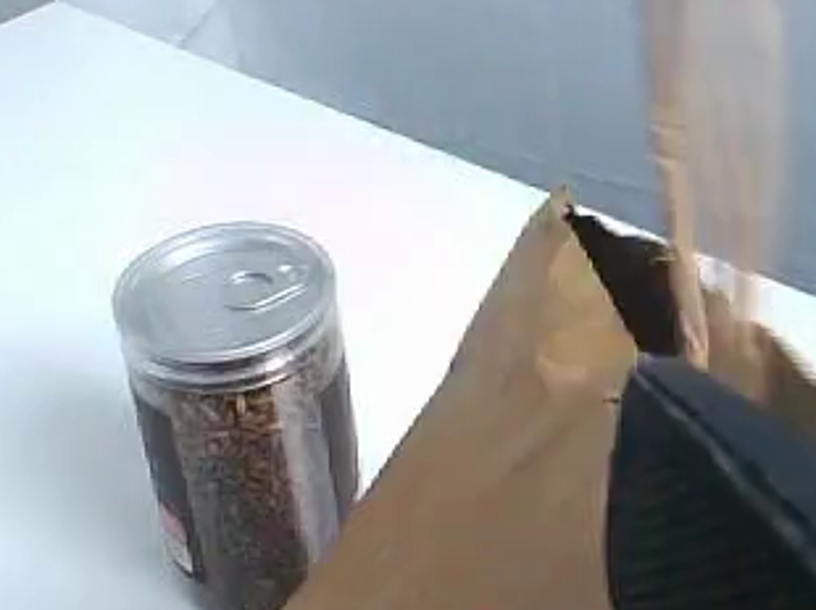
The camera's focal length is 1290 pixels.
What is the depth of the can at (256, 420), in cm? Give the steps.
Actual size ~ 7.0 cm
Opposite edges: (142, 444), (351, 402)
Size in pixels = sqrt((351 - 142)**2 + (444 - 402)**2) = 213 px
Distance = focal length * actual size / size in pixels = 1290 * 7.0 / 213 = 42.4 cm
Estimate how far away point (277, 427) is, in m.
0.407
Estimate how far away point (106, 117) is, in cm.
82.5
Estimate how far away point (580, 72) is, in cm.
91.5
